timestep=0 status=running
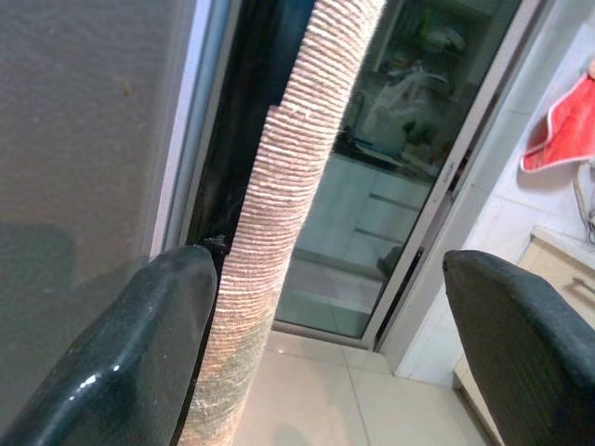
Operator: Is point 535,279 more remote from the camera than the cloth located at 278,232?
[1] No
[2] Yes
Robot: [1]
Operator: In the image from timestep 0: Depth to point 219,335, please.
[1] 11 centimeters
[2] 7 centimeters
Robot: [1]
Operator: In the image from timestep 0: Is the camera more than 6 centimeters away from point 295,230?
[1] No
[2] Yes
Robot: [2]
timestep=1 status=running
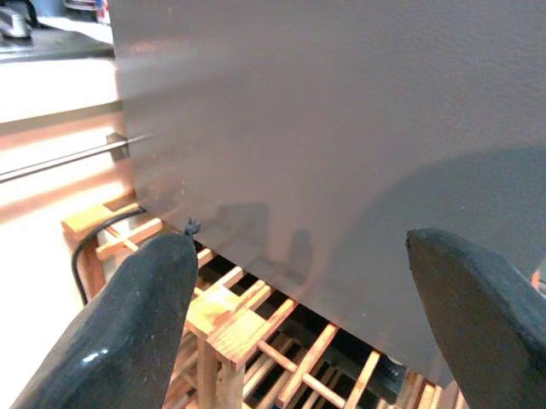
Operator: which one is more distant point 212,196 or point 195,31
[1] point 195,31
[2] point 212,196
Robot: [2]
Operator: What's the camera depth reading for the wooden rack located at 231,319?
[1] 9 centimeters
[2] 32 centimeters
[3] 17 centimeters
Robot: [2]
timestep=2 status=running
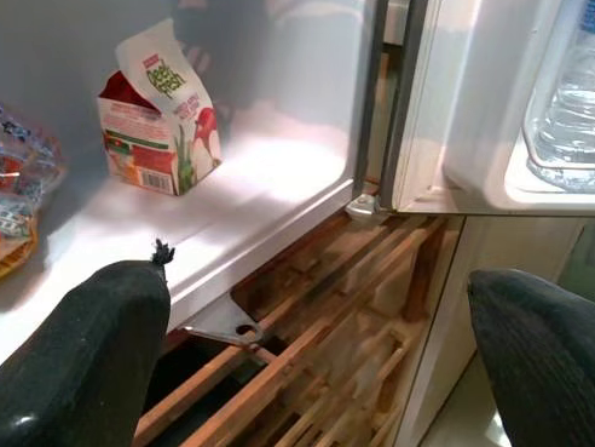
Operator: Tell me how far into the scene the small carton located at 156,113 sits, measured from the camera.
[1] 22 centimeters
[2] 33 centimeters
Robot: [2]
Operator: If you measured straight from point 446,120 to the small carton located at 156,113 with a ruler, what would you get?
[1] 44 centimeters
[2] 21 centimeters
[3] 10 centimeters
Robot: [2]
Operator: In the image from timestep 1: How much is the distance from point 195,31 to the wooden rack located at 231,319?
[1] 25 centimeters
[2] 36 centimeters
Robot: [1]
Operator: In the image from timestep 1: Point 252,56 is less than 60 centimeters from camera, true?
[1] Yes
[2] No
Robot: [1]
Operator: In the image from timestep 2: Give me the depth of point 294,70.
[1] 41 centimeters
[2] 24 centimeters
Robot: [1]
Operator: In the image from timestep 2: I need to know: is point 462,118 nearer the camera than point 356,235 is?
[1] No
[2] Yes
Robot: [2]
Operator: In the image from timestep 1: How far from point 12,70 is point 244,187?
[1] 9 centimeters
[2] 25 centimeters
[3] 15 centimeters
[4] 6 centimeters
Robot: [2]
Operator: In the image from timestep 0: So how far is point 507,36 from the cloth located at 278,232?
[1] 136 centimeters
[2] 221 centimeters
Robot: [1]
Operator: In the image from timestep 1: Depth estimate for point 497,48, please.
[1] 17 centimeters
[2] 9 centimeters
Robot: [1]
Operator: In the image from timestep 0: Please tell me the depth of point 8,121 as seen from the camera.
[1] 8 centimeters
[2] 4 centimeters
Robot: [1]
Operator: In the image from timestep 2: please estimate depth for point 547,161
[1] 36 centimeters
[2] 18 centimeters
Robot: [1]
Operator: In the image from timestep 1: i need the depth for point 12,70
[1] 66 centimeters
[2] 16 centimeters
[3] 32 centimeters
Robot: [3]
